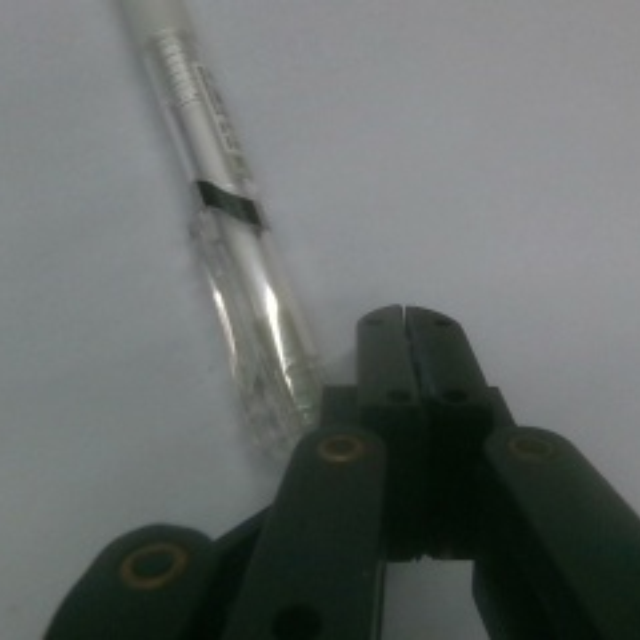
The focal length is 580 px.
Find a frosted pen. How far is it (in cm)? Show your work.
Pixel: (273, 361)
Edge pixels: (193, 230), (259, 210)
Size in pixels = √((259 − 193)² + (230 − 210)²) = 69 px
Physical size ≈ 1.3 cm
Depth = focal length × physical size / size in pixels = 580 × 1.3 / 69 = 10.9 cm
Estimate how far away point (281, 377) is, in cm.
10.6
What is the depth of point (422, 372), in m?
0.083
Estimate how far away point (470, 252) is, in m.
0.122
